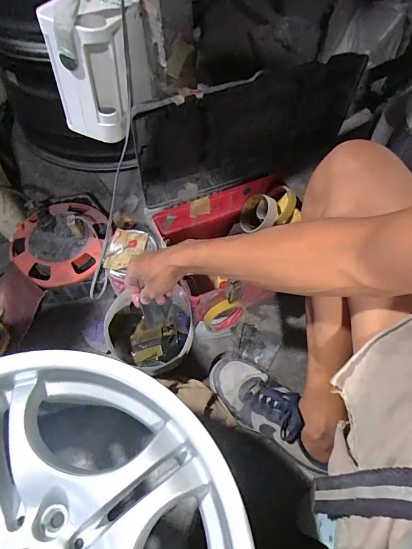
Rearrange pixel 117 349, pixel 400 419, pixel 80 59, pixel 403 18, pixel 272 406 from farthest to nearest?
pixel 403 18, pixel 117 349, pixel 272 406, pixel 80 59, pixel 400 419

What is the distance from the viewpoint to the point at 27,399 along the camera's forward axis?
0.425 metres

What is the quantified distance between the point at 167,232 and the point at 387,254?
45.8 centimetres

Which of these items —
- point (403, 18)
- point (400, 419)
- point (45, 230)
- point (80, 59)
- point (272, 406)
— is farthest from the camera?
point (403, 18)

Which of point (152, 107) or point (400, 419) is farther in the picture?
point (152, 107)

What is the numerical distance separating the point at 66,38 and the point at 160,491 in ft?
1.751

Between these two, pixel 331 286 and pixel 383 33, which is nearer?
pixel 331 286

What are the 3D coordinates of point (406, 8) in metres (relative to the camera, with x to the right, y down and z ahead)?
(0.477, -0.632, 0.829)

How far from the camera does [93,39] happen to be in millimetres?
419

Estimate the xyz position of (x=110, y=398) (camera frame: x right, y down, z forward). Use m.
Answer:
(-0.124, 0.160, 0.450)

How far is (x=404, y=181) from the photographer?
0.367 metres

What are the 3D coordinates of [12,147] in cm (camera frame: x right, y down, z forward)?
(-48.8, -32.1, 88.0)

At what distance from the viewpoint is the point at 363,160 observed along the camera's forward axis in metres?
0.377

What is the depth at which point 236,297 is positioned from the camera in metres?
0.641

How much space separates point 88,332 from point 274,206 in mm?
438

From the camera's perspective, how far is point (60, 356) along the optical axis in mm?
430

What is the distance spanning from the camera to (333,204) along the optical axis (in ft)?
1.333

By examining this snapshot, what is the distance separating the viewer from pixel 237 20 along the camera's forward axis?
3.344 ft

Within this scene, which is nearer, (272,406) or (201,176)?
(272,406)

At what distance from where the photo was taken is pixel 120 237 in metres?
0.641

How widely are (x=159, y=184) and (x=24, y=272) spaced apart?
304mm

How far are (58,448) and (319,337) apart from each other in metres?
0.463

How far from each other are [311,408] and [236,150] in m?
0.459
